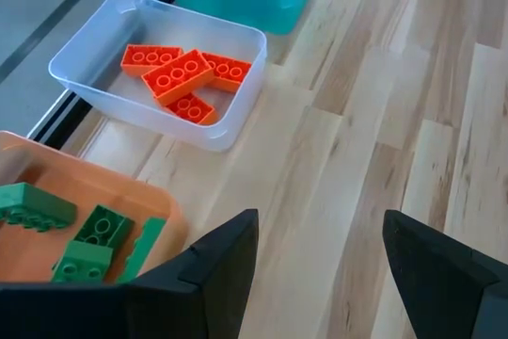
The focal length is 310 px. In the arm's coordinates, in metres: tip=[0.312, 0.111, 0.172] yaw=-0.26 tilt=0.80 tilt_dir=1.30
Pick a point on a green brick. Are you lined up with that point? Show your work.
Green brick: pixel (84, 263)
Where the gripper would land if lowered straight down: (309, 281)
Offset right in the picture ≈ -0.173 m
Offset up in the picture ≈ 0.007 m
Picture right, in the arm's axes = (cos(yaw), sin(yaw)) = (cos(-0.26), sin(-0.26)) = (0.966, -0.257)
Picture up, in the arm's axes = (-sin(yaw), cos(yaw)) = (0.257, 0.966)
Move = offset right × picture right + offset up × picture up = -0.173 × (0.966, -0.257) + 0.007 × (0.257, 0.966) = (-0.165, 0.051) m
New position = tip + move = (0.312, 0.111) + (-0.165, 0.051) = (0.147, 0.162) m
Length of the move = √((-0.165)² + 0.051²) = 0.173 m
Lined up (within 0.02 m)? 0.173 ≥ 0.02, so no
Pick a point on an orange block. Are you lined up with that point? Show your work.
Orange block: pixel (184, 74)
Where the gripper would land if lowered straight down: (309, 281)
Offset right in the picture ≈ -0.128 m
Offset up in the picture ≈ 0.199 m
Picture right, in the arm's axes = (cos(yaw), sin(yaw)) = (cos(-0.26), sin(-0.26)) = (0.966, -0.257)
Picture up, in the arm's axes = (-sin(yaw), cos(yaw)) = (0.257, 0.966)
Move = offset right × picture right + offset up × picture up = -0.128 × (0.966, -0.257) + 0.199 × (0.257, 0.966) = (-0.073, 0.225) m
New position = tip + move = (0.312, 0.111) + (-0.073, 0.225) = (0.239, 0.336) m
Length of the move = √((-0.073)² + 0.225²) = 0.237 m
Lined up (within 0.02 m)? 0.237 ≥ 0.02, so no
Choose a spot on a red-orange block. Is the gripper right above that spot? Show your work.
Red-orange block: pixel (232, 69)
Where the gripper would land if lowered straight down: (309, 281)
Offset right in the picture ≈ -0.082 m
Offset up in the picture ≈ 0.218 m
Picture right, in the arm's axes = (cos(yaw), sin(yaw)) = (cos(-0.26), sin(-0.26)) = (0.966, -0.257)
Picture up, in the arm's axes = (-sin(yaw), cos(yaw)) = (0.257, 0.966)
Move = offset right × picture right + offset up × picture up = -0.082 × (0.966, -0.257) + 0.218 × (0.257, 0.966) = (-0.023, 0.232) m
New position = tip + move = (0.312, 0.111) + (-0.023, 0.232) = (0.289, 0.343) m
Length of the move = √((-0.023)² + 0.232²) = 0.233 m
Lined up (within 0.02 m)? 0.233 ≥ 0.02, so no
